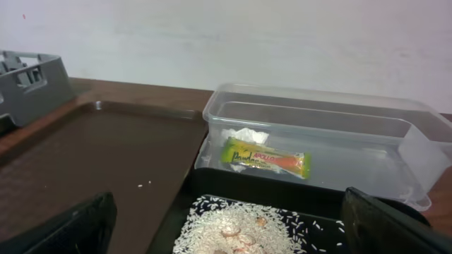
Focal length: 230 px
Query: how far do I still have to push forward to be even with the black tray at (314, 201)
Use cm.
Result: 14.2 cm
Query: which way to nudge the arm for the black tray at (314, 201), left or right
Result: Right
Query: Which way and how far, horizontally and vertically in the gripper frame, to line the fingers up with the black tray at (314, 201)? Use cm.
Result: 10.9 cm right, 12.7 cm down
